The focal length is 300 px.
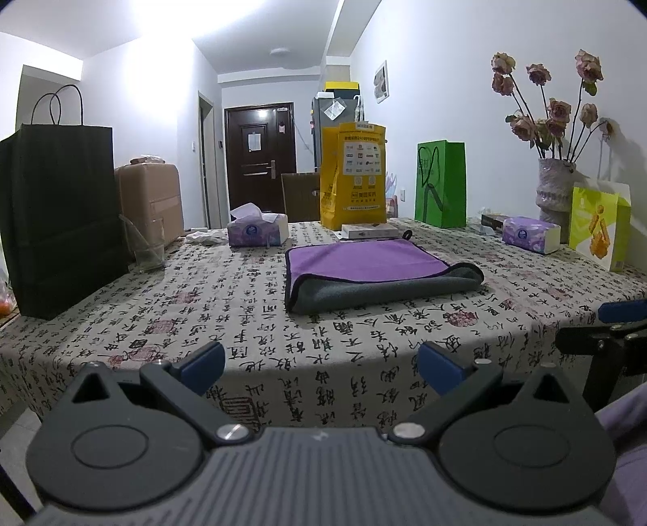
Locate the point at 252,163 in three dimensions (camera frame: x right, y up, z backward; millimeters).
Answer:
(-1127, 1752, -4635)

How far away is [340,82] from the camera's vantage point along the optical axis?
3.088m

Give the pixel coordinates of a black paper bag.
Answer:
[61,219]

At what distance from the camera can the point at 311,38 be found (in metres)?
3.023

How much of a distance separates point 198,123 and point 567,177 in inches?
149.52

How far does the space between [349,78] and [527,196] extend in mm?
3415

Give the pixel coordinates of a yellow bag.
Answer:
(352, 174)

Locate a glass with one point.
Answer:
(146, 247)

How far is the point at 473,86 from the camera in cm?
109.4

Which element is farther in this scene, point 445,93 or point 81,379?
point 445,93

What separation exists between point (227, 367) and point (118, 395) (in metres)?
0.215

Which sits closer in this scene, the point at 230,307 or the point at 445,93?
the point at 230,307

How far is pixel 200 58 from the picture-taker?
3009mm

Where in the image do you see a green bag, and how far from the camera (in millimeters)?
[441,182], 824 millimeters

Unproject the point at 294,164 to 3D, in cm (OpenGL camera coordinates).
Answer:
(-44.2, 171.0, -465.7)

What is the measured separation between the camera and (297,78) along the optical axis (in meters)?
4.196

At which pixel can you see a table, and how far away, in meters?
(377, 331), 0.323 meters

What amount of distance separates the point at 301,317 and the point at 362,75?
3.371 metres

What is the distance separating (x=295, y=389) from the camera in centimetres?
27.2

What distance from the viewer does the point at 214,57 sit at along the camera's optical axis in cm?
327.2

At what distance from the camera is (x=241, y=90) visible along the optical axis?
4.252 metres

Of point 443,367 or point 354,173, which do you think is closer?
point 443,367
